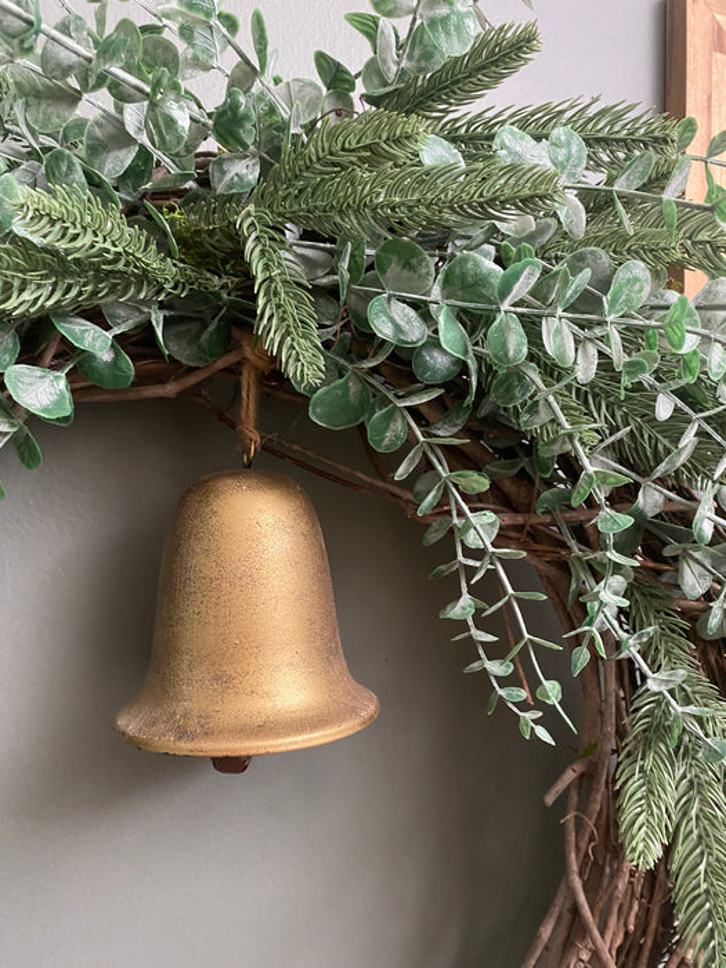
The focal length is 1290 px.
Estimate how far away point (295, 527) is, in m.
0.566
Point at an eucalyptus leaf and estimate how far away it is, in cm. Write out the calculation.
Location: (340, 403)
Edges: (310, 418), (369, 390)
Size in the image = sqrt((369 - 310)^2 + (418 - 390)^2) = 65 px
Real size ≈ 2.7 cm
Depth = focal length * real size / size in the image = 1290 * 2.7 / 65 = 53.6 cm
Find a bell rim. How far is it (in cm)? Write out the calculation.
Location: (245, 743)
Edges: (121, 737), (378, 715)
Size in the image = sqrt((378 - 121)^2 + (737 - 715)^2) = 258 px
Real size ≈ 10.5 cm
Depth = focal length * real size / size in the image = 1290 * 10.5 / 258 = 52.5 cm
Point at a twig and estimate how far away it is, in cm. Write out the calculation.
Location: (156, 387)
Edges: (78, 401), (242, 357)
Size in the image = sqrt((242 - 78)^2 + (401 - 357)^2) = 170 px
Real size ≈ 7.5 cm
Depth = focal length * real size / size in the image = 1290 * 7.5 / 170 = 56.9 cm
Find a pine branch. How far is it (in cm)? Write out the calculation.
Location: (415, 198)
Edges: (271, 209), (559, 187)
Size in the image = sqrt((559 - 271)^2 + (209 - 187)^2) = 289 px
Real size ≈ 10.3 cm
Depth = focal length * real size / size in the image = 1290 * 10.3 / 289 = 46.0 cm
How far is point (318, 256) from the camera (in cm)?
52.7
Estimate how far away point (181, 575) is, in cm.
55.7
